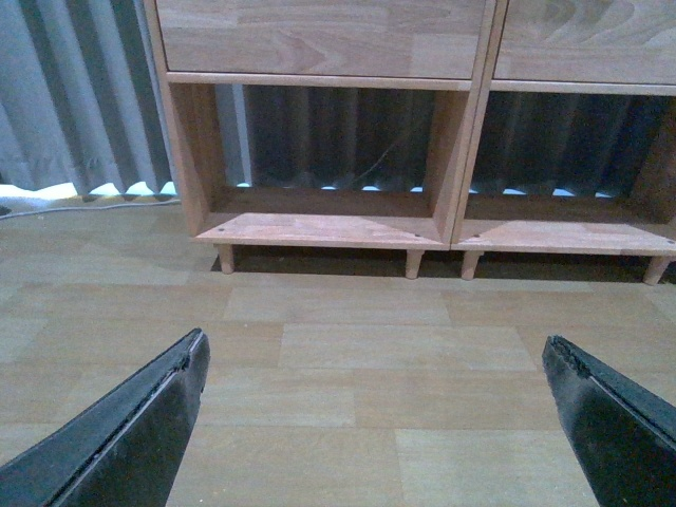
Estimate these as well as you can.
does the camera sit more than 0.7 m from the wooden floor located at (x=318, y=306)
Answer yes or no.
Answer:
Yes.
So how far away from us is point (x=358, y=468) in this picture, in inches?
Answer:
Point (x=358, y=468) sits about 25.3 in away.
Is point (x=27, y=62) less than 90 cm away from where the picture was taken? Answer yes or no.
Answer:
No.
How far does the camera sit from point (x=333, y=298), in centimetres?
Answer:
About 99.9 cm.
